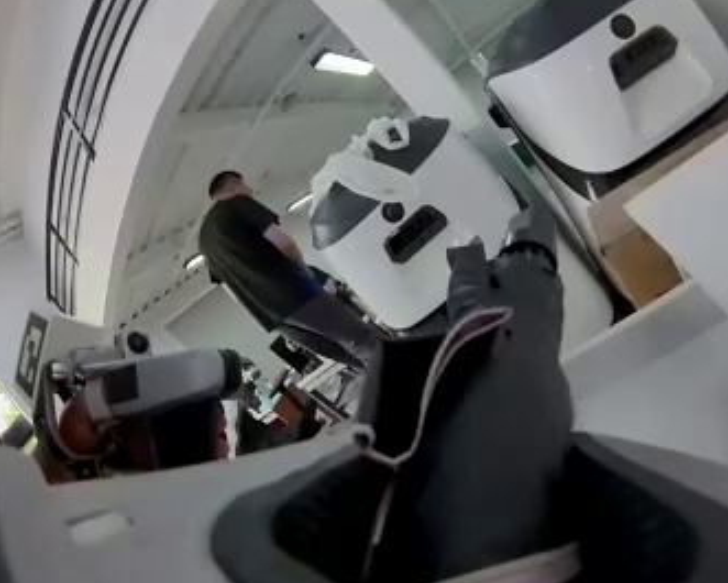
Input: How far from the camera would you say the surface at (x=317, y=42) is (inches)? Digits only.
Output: 104.3
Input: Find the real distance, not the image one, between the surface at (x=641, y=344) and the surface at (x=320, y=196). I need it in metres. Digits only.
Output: 0.788
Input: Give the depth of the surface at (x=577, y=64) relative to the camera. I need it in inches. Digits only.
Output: 18.9
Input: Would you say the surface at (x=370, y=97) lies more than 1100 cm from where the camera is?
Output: Nope.
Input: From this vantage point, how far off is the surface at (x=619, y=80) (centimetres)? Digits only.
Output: 45.2
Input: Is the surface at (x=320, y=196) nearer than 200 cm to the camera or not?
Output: Yep.
